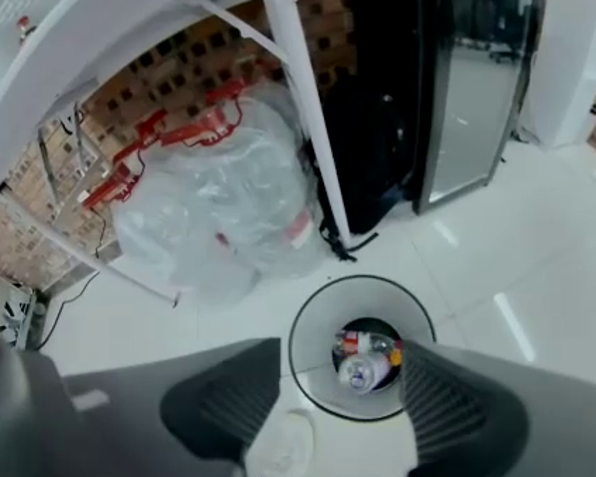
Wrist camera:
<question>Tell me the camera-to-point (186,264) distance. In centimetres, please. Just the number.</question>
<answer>49.7</answer>
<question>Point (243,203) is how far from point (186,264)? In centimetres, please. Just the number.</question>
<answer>22.2</answer>
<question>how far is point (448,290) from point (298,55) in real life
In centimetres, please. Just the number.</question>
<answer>66.2</answer>
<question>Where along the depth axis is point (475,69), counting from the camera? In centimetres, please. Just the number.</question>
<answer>29.0</answer>
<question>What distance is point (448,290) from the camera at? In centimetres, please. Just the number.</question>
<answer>51.0</answer>
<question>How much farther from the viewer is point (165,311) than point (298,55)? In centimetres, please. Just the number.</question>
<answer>56.3</answer>
